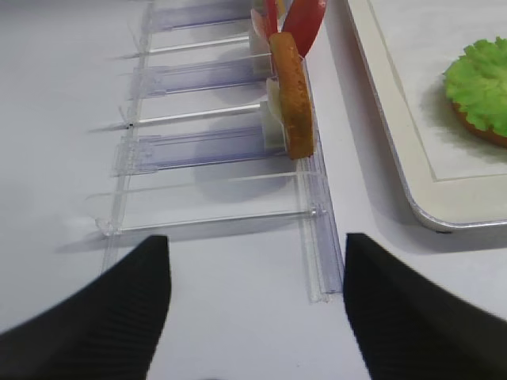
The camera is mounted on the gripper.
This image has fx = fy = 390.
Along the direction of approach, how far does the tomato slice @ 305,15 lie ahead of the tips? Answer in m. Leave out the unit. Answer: 0.279
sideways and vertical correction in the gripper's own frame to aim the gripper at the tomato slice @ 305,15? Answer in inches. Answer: right: 1.9 / up: 2.9
